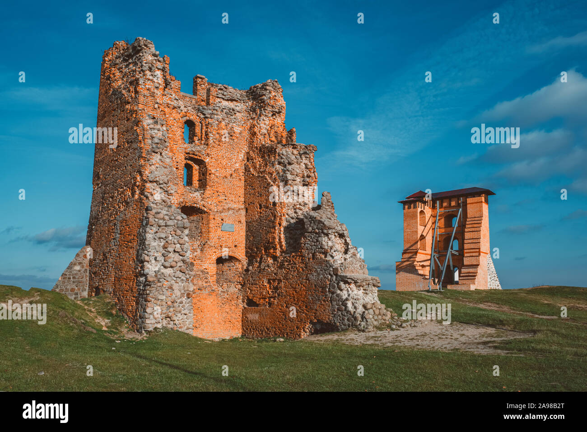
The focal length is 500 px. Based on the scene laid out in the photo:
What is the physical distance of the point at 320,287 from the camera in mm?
16594

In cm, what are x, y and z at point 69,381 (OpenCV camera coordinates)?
(-376, 277, 835)

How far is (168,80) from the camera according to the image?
18.4m

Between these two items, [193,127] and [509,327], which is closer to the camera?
[509,327]

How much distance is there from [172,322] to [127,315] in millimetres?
1580

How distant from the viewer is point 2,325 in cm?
1205

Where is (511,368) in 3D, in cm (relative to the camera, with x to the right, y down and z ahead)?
(421, 295, 962)

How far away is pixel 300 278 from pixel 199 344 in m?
4.59

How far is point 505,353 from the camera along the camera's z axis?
11.4m

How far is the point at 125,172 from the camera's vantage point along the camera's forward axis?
57.4 ft

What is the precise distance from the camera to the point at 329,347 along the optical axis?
13.0 meters

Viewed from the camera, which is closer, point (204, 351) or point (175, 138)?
point (204, 351)

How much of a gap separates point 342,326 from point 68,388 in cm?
935

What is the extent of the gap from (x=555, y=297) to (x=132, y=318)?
23.6m

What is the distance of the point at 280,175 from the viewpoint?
18875 mm

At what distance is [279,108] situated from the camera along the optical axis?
20828 millimetres

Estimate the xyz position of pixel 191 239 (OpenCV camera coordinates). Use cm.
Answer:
(-387, 88, 1895)

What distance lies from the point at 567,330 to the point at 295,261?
8.79m

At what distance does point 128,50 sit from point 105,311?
9480 millimetres

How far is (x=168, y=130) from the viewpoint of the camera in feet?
59.1
